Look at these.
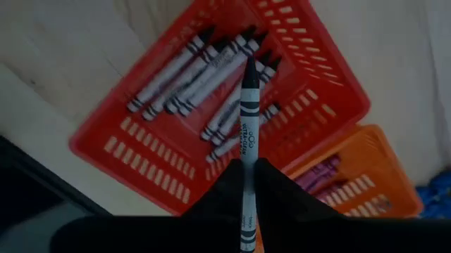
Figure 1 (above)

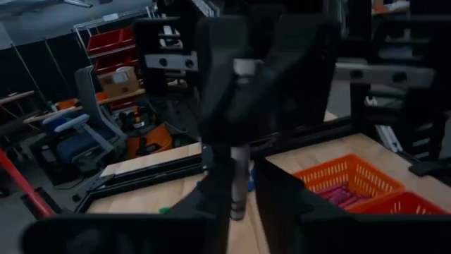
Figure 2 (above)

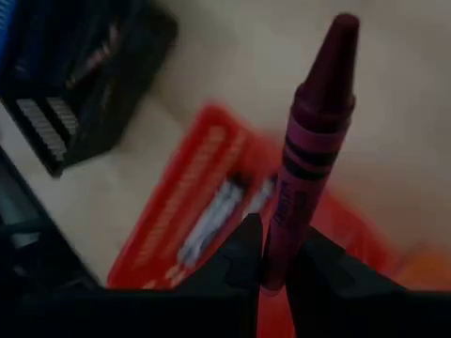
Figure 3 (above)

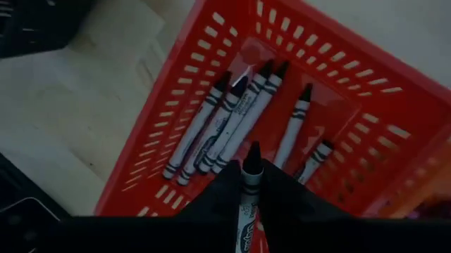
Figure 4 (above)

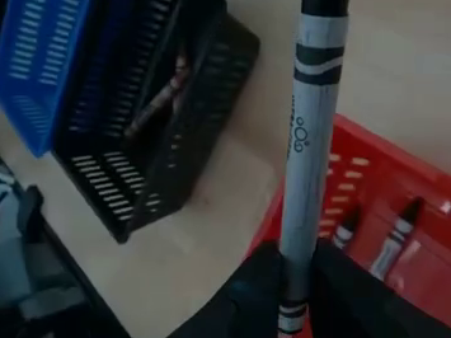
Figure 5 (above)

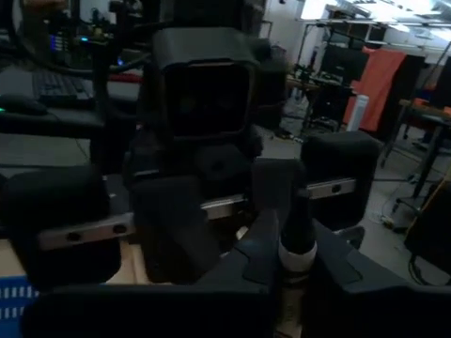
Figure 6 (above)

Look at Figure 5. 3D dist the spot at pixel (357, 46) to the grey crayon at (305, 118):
15.0 centimetres
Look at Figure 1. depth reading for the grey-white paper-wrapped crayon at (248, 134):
9.9 centimetres
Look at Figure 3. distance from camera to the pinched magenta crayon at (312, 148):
5.2 centimetres
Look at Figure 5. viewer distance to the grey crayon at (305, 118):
7.6 centimetres
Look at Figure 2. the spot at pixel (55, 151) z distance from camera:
243.3 centimetres
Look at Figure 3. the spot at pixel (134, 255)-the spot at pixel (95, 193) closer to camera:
the spot at pixel (134, 255)
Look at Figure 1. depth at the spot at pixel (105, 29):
15.4 centimetres
